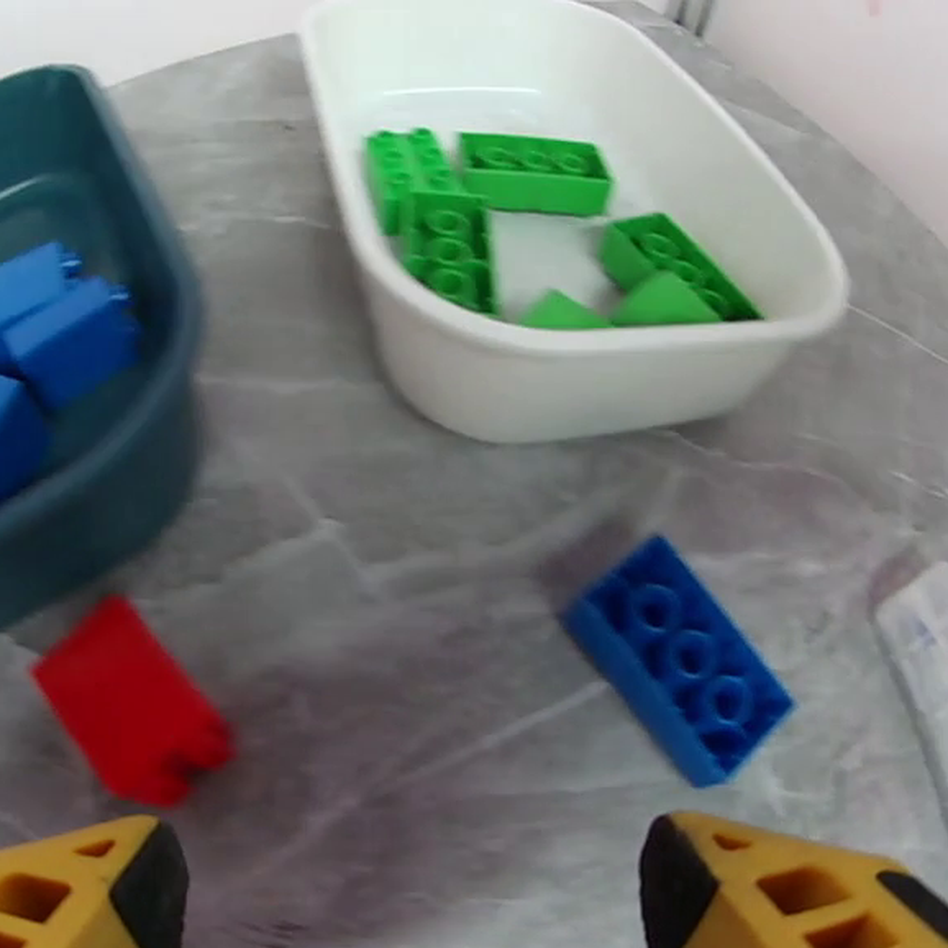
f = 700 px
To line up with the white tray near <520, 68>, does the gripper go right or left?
right
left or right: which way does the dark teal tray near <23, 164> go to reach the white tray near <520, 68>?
right
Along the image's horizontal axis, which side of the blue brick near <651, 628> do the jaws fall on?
left
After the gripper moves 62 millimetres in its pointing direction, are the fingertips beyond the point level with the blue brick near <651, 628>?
no
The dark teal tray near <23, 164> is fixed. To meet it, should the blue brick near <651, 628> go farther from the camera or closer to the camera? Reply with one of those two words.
farther
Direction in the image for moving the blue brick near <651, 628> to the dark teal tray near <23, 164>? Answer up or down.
up
